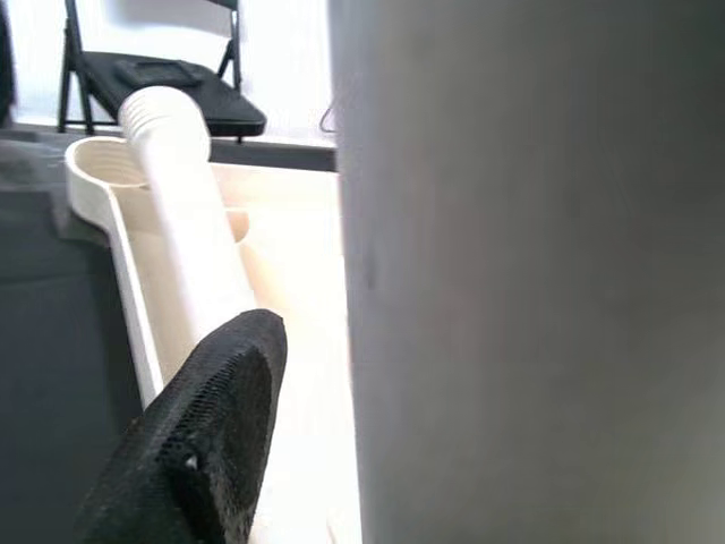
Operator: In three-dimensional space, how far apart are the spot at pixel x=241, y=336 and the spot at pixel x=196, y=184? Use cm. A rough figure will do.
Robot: 18 cm
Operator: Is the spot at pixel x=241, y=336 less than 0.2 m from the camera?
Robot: yes
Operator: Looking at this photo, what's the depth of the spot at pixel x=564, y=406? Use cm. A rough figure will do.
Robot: 5 cm
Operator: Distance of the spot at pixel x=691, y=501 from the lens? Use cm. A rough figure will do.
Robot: 6 cm
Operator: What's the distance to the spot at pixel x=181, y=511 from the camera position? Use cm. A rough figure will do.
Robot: 6 cm
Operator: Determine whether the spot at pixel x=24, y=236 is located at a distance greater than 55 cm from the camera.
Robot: no
